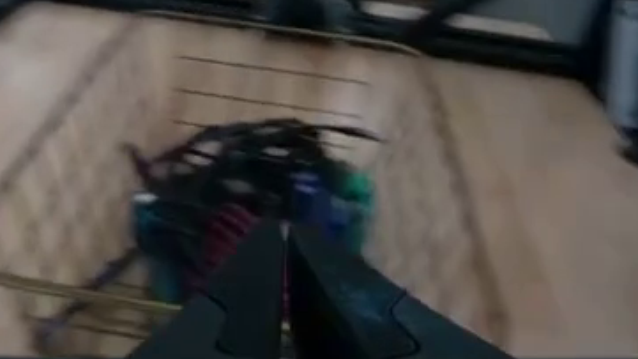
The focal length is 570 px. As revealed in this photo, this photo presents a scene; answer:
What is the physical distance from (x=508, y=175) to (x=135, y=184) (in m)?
0.340

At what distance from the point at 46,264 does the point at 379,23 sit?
55.4 cm

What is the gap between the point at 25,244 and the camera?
1.251 ft

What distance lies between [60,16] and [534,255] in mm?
603

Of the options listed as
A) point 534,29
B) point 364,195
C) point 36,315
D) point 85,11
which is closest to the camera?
point 36,315

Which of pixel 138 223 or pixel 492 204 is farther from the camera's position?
pixel 492 204

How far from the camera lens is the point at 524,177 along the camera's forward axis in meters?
0.561

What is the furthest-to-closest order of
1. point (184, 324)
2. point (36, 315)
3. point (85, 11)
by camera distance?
point (85, 11) → point (36, 315) → point (184, 324)

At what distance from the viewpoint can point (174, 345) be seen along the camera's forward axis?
61mm

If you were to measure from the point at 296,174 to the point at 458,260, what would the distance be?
0.141m

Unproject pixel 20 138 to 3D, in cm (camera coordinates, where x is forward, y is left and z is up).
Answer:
(47.6, 26.5, 3.6)

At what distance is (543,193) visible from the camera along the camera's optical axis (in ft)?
1.788

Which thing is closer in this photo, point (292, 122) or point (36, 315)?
point (36, 315)

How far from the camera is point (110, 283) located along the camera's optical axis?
36.7cm

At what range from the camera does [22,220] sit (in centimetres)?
40.0

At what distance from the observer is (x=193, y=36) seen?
0.696 m

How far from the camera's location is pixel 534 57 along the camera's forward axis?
30.70 inches

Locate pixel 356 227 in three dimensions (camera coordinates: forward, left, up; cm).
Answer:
(39.5, -2.3, -3.2)

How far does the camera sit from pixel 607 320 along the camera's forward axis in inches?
16.82

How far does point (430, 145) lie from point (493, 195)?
0.082 meters

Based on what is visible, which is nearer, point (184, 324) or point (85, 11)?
point (184, 324)

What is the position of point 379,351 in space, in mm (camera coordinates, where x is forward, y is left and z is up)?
(65, -6, -19)

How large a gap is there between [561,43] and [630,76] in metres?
0.145
